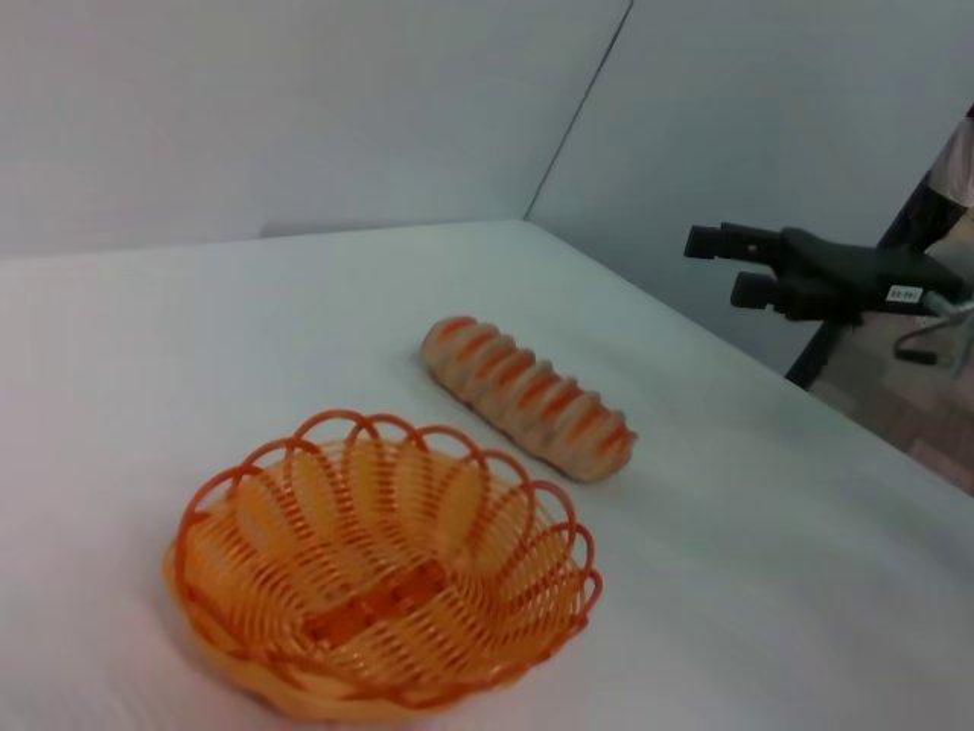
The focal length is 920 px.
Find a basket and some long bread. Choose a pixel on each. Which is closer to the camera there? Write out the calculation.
Basket: at (382, 576), depth ≈ 37.0 cm
Long bread: at (528, 396), depth ≈ 52.7 cm
Depths: 37.0 < 52.7
Closer to the camera: basket
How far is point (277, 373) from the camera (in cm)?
49.3
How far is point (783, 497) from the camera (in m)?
0.625
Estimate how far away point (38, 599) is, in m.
0.310
